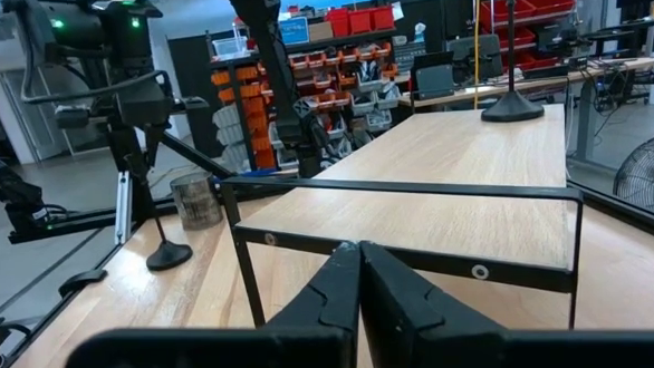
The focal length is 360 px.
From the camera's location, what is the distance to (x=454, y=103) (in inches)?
87.38

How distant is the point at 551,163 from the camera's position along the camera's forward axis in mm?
291

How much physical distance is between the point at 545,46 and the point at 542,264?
3984mm

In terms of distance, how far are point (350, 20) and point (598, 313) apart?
218.4 centimetres

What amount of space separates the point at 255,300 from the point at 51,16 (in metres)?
0.368

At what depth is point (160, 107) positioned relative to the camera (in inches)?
17.46

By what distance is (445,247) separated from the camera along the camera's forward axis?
19.6cm

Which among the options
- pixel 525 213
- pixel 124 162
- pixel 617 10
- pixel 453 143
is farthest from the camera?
pixel 617 10

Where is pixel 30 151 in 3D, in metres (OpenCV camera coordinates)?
(-3.576, -0.397, 4.229)

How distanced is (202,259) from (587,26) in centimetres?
453.5

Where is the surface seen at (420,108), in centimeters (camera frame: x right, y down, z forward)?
(54.9, -44.4, 213.9)

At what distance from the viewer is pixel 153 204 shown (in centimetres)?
75.5

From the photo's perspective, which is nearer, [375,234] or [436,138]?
[375,234]

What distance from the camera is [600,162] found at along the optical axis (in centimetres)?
249.8

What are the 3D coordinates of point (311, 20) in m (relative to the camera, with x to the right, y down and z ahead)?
(-0.093, -0.992, 2.197)

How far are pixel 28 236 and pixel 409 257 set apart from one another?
0.936 metres

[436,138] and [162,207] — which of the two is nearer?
[436,138]

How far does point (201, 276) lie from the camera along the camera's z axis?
0.514 metres

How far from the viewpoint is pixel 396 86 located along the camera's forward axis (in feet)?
7.770

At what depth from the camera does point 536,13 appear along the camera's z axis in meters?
3.779

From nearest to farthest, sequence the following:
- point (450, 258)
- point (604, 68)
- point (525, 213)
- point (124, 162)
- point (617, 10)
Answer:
point (450, 258)
point (525, 213)
point (124, 162)
point (604, 68)
point (617, 10)

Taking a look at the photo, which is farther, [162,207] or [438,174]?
[162,207]

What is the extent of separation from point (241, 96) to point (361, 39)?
3.795 feet
